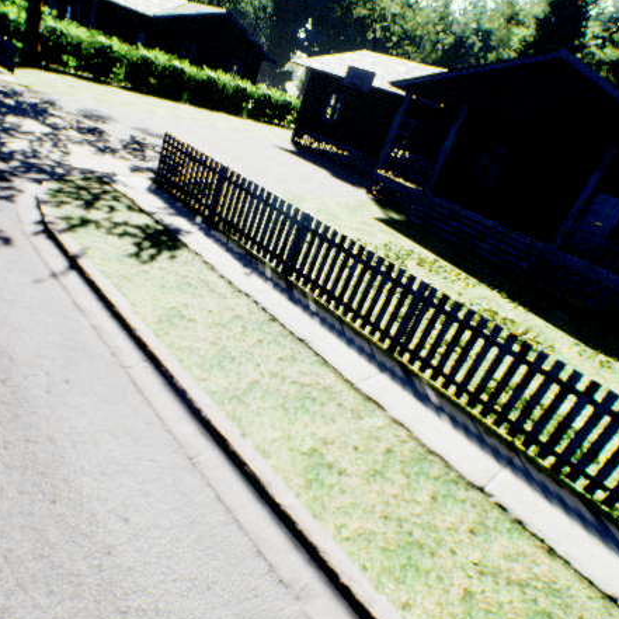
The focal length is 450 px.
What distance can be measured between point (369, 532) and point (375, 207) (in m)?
15.3

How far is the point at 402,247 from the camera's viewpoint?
13.5 meters

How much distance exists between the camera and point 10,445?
3.46 metres

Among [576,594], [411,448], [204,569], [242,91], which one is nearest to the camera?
[204,569]

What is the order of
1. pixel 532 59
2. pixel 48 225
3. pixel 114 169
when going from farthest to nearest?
pixel 532 59, pixel 114 169, pixel 48 225

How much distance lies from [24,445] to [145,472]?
99 centimetres

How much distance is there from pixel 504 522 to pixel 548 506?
0.82 metres

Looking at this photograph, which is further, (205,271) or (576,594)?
(205,271)

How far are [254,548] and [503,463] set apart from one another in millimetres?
3344

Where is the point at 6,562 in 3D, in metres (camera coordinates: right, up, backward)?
(-1.94, -1.60, -2.80)

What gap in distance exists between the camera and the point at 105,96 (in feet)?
66.6

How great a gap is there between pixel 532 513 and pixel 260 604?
3.18 metres

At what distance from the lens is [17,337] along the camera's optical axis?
177 inches

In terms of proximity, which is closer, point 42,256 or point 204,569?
point 204,569

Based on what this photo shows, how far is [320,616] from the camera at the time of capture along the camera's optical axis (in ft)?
11.0

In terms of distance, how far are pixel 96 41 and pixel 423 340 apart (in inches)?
1048

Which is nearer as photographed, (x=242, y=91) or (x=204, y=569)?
(x=204, y=569)

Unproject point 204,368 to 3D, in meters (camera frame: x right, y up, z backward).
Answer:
(-1.21, -0.65, -5.04)

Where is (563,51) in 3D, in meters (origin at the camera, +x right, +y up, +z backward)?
(7.79, 8.06, -14.21)

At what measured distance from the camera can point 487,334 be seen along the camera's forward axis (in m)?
6.23

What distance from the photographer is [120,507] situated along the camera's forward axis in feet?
11.2

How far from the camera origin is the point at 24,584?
2747 mm

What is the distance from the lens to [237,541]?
359cm
